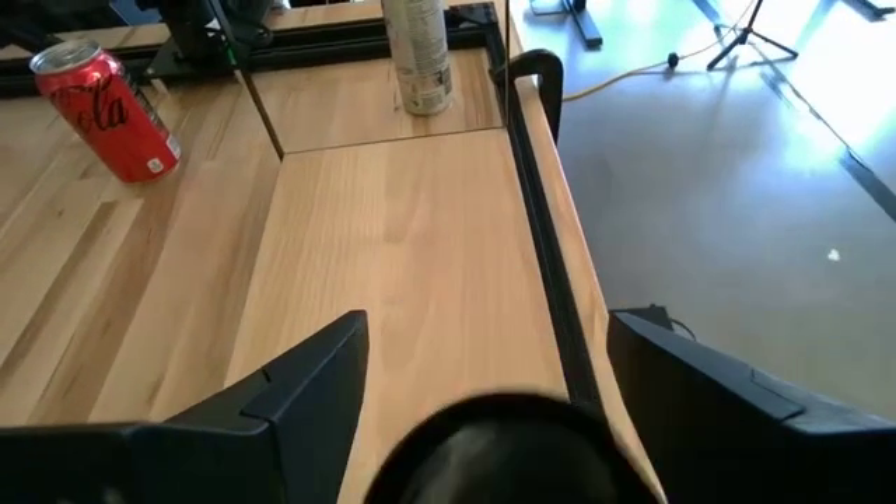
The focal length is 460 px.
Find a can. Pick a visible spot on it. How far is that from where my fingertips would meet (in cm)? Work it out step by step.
Where the fingertips would meet: pixel (501, 330), depth ≈ 10.9 cm
Can: pixel (98, 98), depth ≈ 38.6 cm
Forward = object depth - fingertip depth = 38.6 - 10.9 = 27.7 cm
Right of the fingertips ≈ -31.9 cm
Down from the fingertips ≈ -15.2 cm
Distance = √(forward² + right² + down²) = √(27.7² + (-31.9)² + (-15.2)²) = 44.9 cm
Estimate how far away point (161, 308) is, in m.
0.360
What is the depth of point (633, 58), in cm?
213.7
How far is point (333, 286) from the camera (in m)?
0.305
